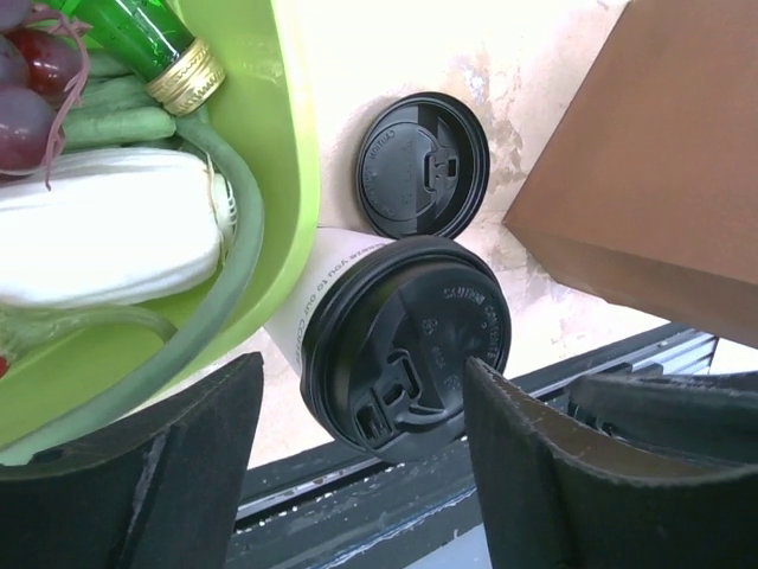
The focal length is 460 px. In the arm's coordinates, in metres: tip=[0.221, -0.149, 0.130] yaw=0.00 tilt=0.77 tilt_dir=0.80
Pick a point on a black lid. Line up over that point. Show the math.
Black lid: at (422, 177)
Spot straight below the gripper: (342, 351)
Gap right in the picture: about 0.115 m
Gap up in the picture: about 0.046 m
Picture right, in the arm's axes = (cos(yaw), sin(yaw)) = (cos(0.00), sin(0.00)) = (1.000, 0.000)
Picture up, in the arm's axes = (-sin(yaw), cos(yaw)) = (0.000, 1.000)
Move = gap right * picture right + gap up * picture up = 0.115 * (1.000, 0.000) + 0.046 * (0.000, 1.000) = (0.115, 0.046) m
Target = tip + move = (0.221, -0.149) + (0.115, 0.046) = (0.336, -0.103) m
Length of the move = sqrt(0.115^2 + 0.046^2) = 0.124 m
Already lined up (within 0.02 m)? 0.124 >= 0.02, so no
